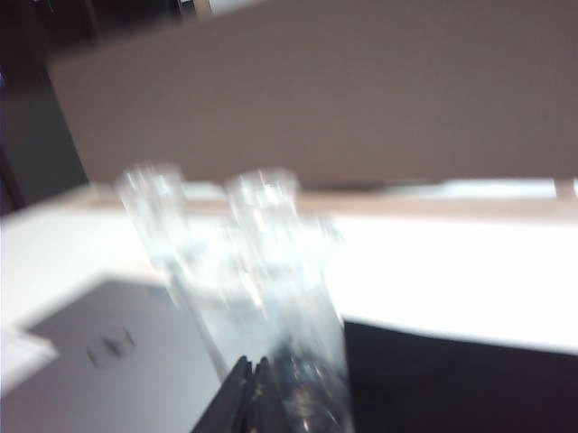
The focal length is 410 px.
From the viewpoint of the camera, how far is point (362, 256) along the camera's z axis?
52.0cm

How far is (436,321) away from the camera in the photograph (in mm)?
376

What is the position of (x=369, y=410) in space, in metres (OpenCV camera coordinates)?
(0.053, 0.138, 0.291)

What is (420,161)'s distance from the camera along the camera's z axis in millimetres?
660

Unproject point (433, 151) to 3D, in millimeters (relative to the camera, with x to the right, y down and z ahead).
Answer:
(218, -100, 642)

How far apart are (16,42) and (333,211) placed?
2856 millimetres

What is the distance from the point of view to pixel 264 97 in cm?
75.5

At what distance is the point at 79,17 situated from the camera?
303.6cm

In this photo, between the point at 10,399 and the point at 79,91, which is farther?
the point at 79,91

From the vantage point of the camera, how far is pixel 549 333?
0.336 meters

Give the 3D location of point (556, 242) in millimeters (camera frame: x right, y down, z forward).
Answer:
(299, 31, 470)

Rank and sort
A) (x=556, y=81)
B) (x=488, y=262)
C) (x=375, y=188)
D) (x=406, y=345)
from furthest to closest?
(x=375, y=188)
(x=556, y=81)
(x=488, y=262)
(x=406, y=345)

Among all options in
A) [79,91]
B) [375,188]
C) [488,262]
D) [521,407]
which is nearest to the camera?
[521,407]

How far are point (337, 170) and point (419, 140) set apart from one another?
158 millimetres

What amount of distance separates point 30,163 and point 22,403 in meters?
2.741

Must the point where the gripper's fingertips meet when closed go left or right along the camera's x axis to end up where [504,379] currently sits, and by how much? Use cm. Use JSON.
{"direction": "right", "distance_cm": 16.0}

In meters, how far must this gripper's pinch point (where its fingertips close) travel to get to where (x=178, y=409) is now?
0.243

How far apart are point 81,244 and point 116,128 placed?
352 mm

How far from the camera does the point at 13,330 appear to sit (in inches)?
18.25

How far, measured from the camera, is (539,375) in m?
0.293

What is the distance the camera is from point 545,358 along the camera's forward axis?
30.8cm

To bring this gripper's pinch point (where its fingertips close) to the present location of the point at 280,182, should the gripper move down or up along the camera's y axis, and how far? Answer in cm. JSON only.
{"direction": "up", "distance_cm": 7.6}

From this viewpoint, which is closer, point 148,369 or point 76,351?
point 148,369

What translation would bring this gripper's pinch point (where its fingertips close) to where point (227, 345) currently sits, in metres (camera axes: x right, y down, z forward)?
(-0.050, 0.078, 0.268)

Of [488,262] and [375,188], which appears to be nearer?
[488,262]

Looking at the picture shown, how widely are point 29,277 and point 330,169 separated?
53.3 centimetres

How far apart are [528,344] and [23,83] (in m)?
3.119
